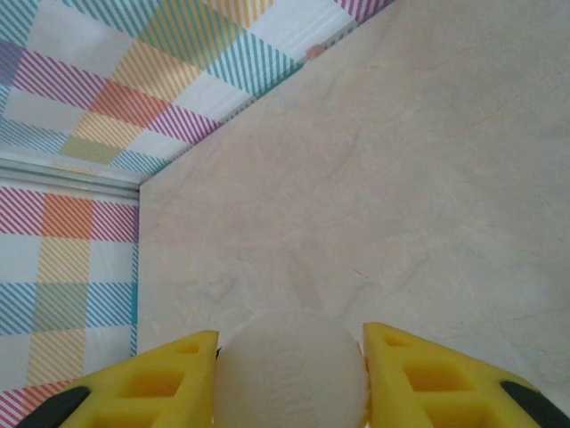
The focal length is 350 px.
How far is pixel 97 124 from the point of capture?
544 mm

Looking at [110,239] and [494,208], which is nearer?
[494,208]

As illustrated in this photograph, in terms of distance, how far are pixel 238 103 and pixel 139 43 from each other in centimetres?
16.0

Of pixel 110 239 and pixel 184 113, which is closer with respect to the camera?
pixel 184 113

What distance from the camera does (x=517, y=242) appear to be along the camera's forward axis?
0.245 metres

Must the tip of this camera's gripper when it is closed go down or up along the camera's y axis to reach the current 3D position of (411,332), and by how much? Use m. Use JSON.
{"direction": "down", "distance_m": 0.062}

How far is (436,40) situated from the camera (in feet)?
1.006

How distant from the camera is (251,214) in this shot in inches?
18.27

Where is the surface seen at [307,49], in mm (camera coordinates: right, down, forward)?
(32, -200, 420)

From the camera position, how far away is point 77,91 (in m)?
0.466

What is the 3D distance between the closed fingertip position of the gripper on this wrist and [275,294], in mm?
323

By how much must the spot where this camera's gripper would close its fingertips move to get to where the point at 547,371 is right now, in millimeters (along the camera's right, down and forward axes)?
(170, 65, 131)

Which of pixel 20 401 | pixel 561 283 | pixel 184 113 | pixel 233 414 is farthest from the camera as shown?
pixel 20 401

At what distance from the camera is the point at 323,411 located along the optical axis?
0.076 metres

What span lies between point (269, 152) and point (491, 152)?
260 mm

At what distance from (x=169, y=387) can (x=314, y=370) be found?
1.26 inches

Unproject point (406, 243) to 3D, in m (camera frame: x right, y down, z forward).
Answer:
(0.109, 0.025, 0.304)

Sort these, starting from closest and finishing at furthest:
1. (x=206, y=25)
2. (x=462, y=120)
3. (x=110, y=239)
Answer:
(x=462, y=120)
(x=206, y=25)
(x=110, y=239)

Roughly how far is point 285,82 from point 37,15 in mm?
272

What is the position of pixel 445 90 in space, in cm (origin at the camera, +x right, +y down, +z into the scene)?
(14.0, -10.6, 29.5)

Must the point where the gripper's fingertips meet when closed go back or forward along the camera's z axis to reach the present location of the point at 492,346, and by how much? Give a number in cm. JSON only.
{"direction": "forward", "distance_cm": 15.4}

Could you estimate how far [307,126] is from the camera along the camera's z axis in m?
0.410

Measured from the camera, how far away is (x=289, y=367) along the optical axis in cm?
8.1

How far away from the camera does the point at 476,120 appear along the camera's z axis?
0.274m

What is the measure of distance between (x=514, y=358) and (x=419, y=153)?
0.171m

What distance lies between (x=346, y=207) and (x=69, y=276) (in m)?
0.586

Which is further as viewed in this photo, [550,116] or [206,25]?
[206,25]
